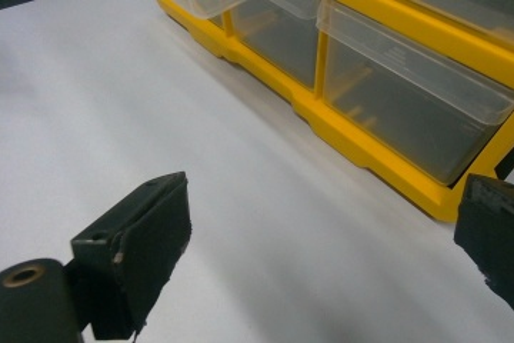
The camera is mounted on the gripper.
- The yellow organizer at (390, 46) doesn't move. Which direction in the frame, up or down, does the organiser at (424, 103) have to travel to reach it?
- Up
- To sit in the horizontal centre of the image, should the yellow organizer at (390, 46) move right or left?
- Left
